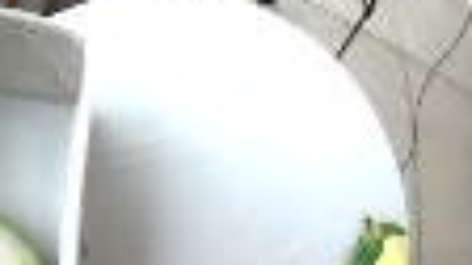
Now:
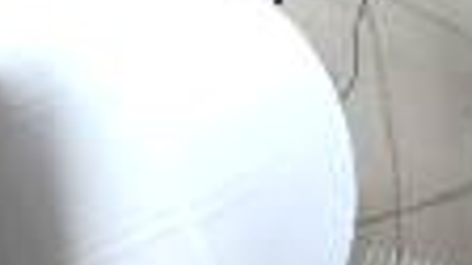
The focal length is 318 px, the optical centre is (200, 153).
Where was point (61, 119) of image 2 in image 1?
[157, 173]
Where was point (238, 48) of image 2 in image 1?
[319, 122]
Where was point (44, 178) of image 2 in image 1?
[134, 230]
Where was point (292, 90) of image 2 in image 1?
[362, 167]
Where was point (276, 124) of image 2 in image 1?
[345, 198]
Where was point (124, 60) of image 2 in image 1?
[221, 122]
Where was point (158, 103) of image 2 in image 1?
[247, 168]
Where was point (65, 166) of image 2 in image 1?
[156, 220]
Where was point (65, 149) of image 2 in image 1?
[158, 203]
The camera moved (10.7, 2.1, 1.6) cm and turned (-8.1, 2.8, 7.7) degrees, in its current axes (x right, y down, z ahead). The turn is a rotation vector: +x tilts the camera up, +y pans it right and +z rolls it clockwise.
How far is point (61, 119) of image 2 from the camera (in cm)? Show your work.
In image 1: (157, 173)
Lens distortion: too large to triangulate
Depth by eye ≈ 39.8 cm
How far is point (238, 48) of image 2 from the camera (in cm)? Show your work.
In image 1: (319, 122)
Lens distortion: too large to triangulate
Depth by eye ≈ 52.0 cm
